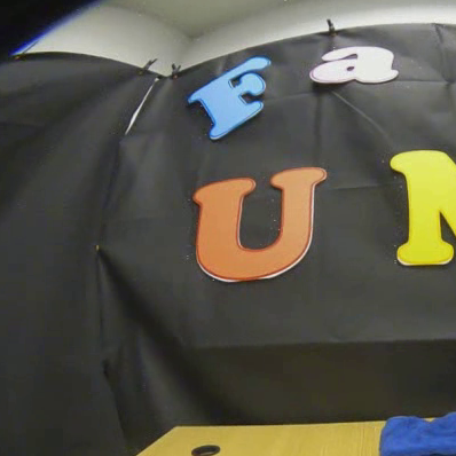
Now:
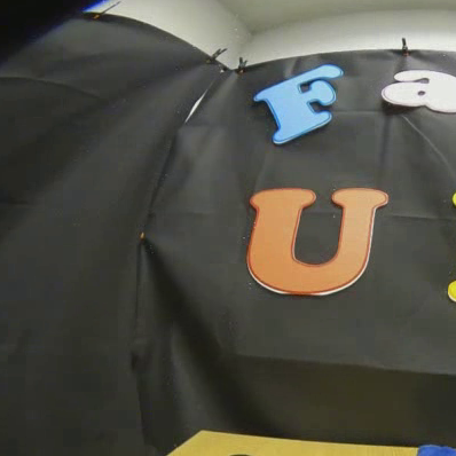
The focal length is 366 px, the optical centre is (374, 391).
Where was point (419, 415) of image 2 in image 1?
[387, 386]
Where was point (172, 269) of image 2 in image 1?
[128, 275]
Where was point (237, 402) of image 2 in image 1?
[206, 395]
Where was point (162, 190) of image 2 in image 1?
[111, 202]
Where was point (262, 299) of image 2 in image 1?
[214, 290]
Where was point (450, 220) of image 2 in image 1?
[391, 185]
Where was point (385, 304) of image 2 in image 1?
[334, 278]
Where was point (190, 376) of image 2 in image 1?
[160, 375]
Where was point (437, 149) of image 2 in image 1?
[370, 119]
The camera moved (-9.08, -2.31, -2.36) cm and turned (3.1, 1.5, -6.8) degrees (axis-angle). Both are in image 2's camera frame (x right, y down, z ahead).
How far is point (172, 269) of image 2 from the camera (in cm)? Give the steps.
In image 1: (128, 275)
Lens distortion: too large to triangulate
Depth: about 69.6 cm
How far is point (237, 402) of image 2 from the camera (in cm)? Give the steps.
In image 1: (206, 395)
Lens distortion: too large to triangulate
Depth: about 76.2 cm
